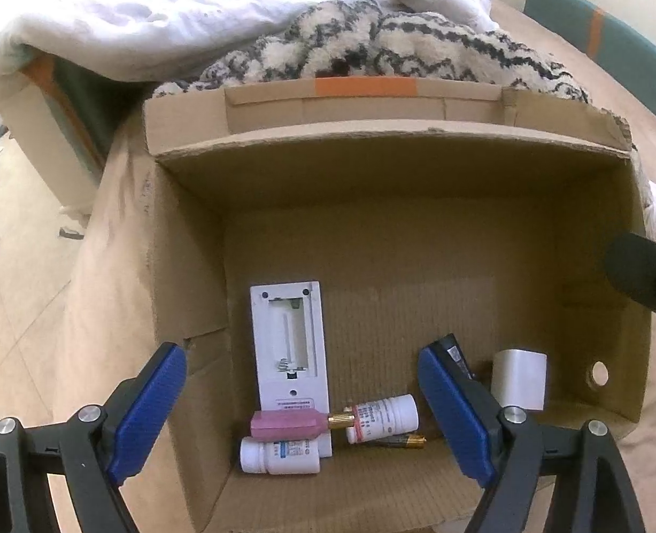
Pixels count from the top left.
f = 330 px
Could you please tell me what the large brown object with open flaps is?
A cardboard box.

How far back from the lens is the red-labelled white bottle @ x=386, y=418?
19.6 cm.

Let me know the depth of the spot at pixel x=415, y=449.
20.6 cm.

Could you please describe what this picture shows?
A gripper with blue pads reaches over an open cardboard box holding a few small items, including white bottles, a pink tube-like object and a white plastic device, with fabric around the box.

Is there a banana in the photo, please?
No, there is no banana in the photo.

